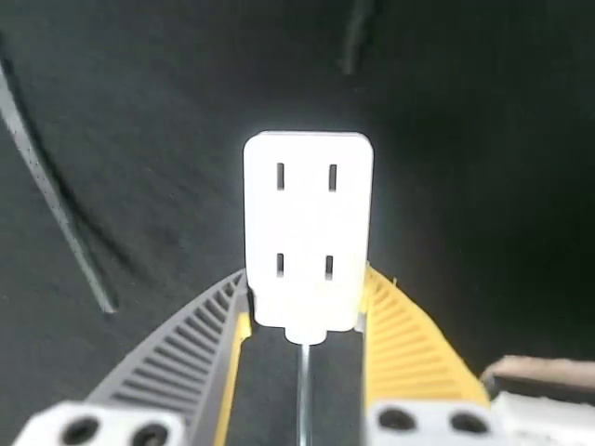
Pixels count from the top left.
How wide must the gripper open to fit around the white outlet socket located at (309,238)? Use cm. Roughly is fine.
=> Approx. 3 cm.
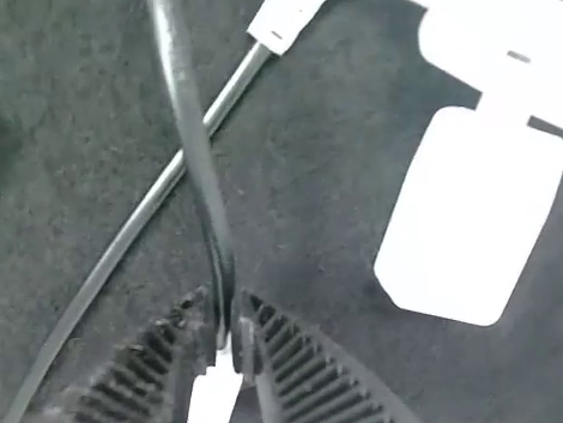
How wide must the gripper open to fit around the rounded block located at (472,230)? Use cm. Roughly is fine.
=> Approx. 4 cm.
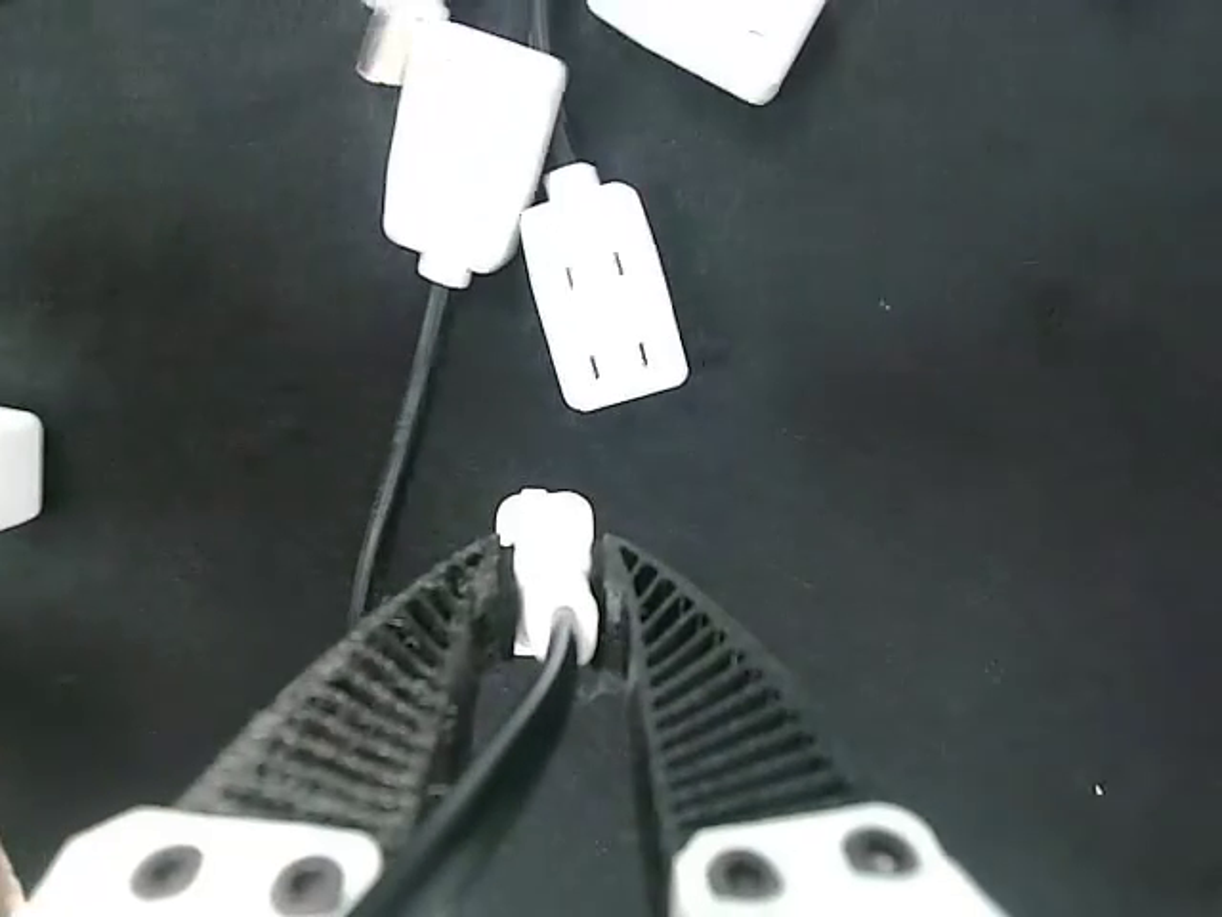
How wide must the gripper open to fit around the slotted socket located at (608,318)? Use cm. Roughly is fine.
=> Approx. 3 cm.
